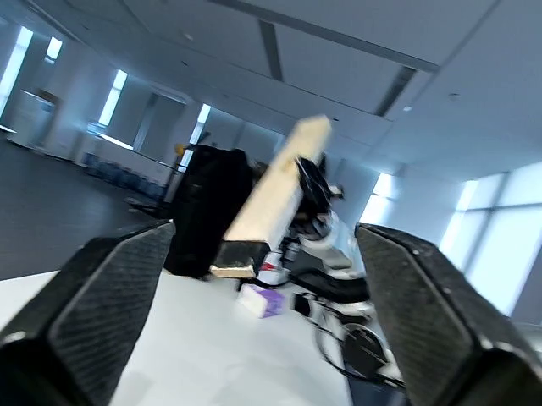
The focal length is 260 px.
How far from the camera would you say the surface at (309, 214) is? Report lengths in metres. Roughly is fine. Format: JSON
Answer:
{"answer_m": 0.34}
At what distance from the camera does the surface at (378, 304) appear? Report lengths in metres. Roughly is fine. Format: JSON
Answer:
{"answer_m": 0.08}
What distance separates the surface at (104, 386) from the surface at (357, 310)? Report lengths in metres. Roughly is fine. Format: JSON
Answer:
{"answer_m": 0.39}
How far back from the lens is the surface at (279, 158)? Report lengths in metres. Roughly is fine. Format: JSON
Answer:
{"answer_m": 0.35}
